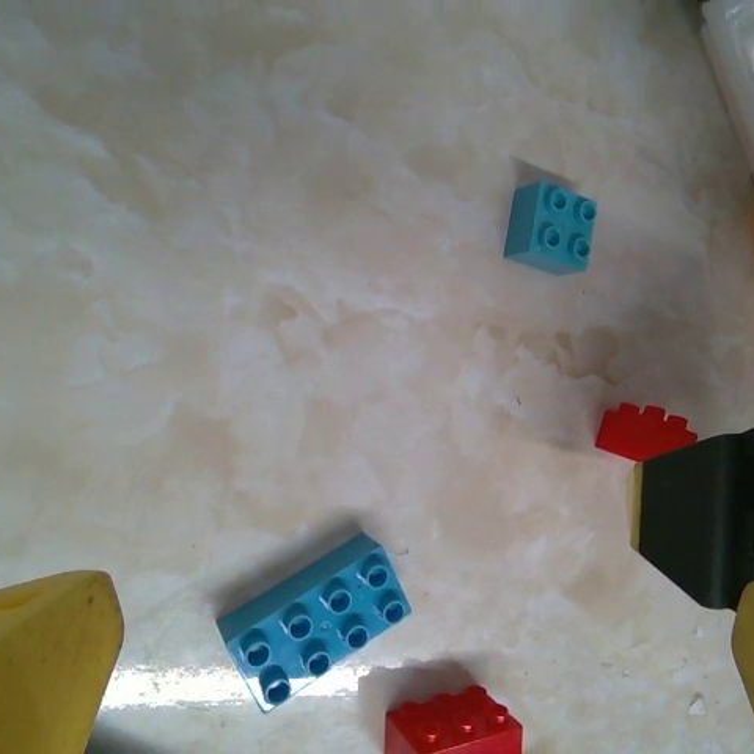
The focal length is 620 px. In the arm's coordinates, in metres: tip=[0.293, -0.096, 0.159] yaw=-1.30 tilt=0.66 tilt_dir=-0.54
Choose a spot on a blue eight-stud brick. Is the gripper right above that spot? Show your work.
Blue eight-stud brick: pixel (316, 621)
Going straight down, the gripper lands at: (228, 469)
Gap right in the picture ≈ 0.027 m
Gap up in the picture ≈ -0.054 m
Picture right, in the arm's axes = (cos(yaw), sin(yaw)) = (cos(-1.30), sin(-1.30)) = (0.267, -0.964)
Picture up, in the arm's axes = (-sin(yaw), cos(yaw)) = (0.964, 0.267)
Move = gap right × picture right + gap up × picture up = 0.027 × (0.267, -0.964) + (-0.054) × (0.964, 0.267) = (-0.045, -0.040) m
Target = tip + move = (0.293, -0.096) + (-0.045, -0.040) = (0.248, -0.136) m
Distance to move = √((-0.045)² + (-0.040)²) = 0.060 m
Lined up (within 0.02 m)? 0.060 ≥ 0.02, so no
